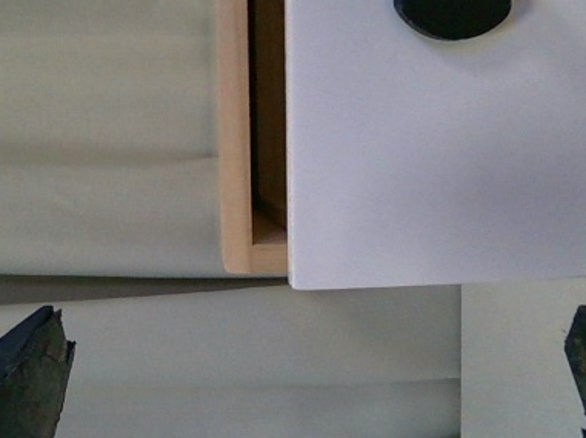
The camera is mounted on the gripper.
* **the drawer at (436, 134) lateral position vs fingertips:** right 0.03 m
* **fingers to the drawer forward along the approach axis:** 0.06 m
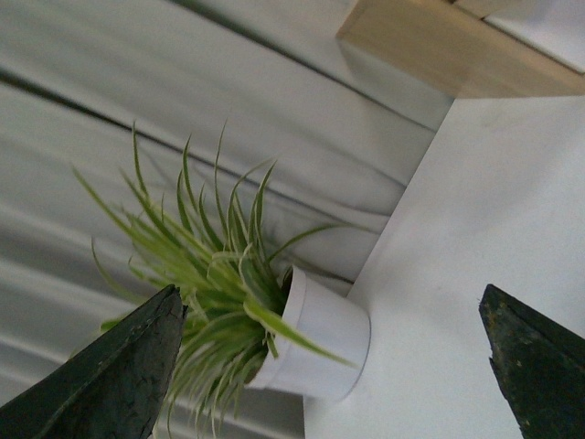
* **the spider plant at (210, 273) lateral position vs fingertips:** left 0.11 m
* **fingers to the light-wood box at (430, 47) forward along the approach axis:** 0.33 m
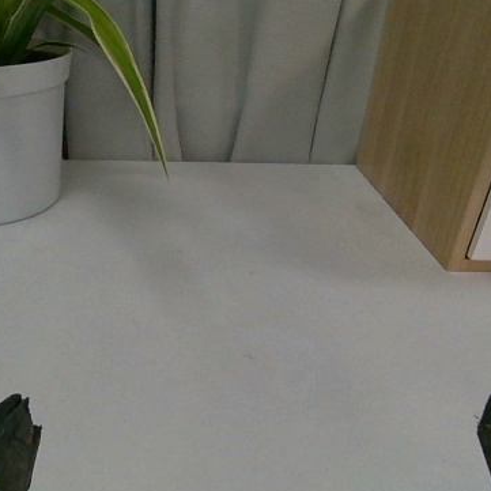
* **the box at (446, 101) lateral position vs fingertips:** right 0.19 m
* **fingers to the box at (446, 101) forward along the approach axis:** 0.39 m
